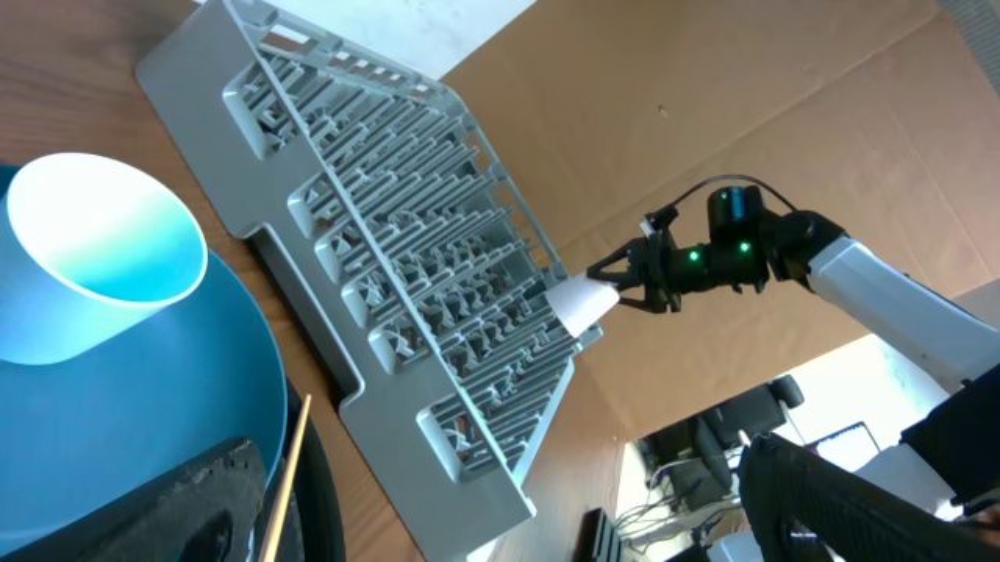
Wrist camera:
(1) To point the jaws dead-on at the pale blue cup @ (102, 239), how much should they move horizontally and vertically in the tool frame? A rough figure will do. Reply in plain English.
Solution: The in-plane displacement from the gripper axis to the pale blue cup @ (102, 239) amounts to 0.20 meters left and 0.02 meters down.
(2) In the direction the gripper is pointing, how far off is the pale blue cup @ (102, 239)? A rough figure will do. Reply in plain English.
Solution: The pale blue cup @ (102, 239): 0.17 meters.
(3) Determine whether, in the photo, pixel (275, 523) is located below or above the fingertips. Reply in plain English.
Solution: Pixel (275, 523) appears below the fingertips in the photo.
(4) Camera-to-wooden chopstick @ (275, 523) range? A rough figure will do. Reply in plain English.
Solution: I'd estimate 0.29 meters.
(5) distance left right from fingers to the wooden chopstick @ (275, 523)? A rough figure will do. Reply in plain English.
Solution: Roughly 0.13 meters left for the wooden chopstick @ (275, 523).
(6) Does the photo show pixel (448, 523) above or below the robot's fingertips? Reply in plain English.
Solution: In the photo, pixel (448, 523) is below the robot's fingertips.
